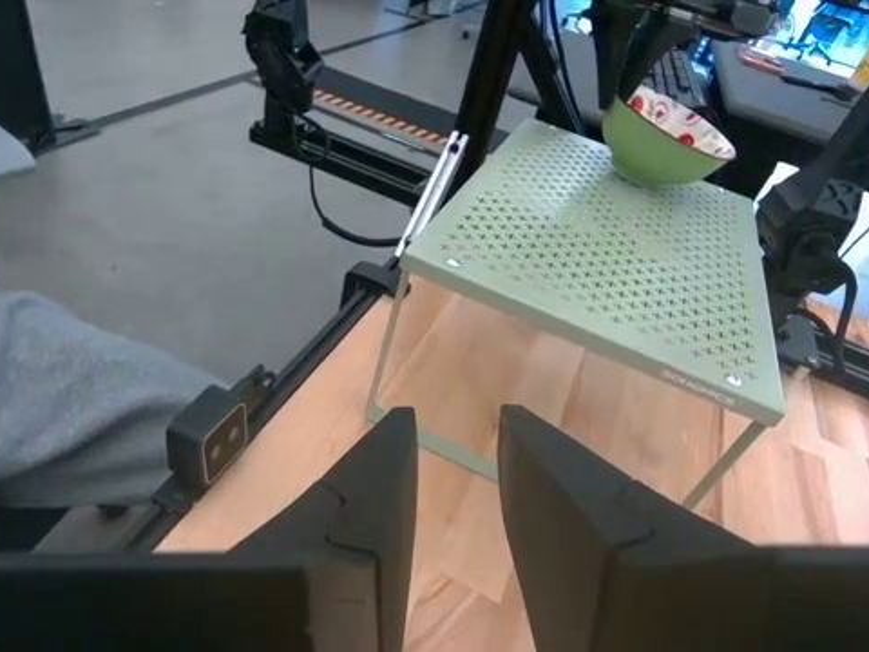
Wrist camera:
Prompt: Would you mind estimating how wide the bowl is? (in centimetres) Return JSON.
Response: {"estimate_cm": 9.4}

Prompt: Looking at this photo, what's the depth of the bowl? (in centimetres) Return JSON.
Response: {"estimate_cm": 46.2}

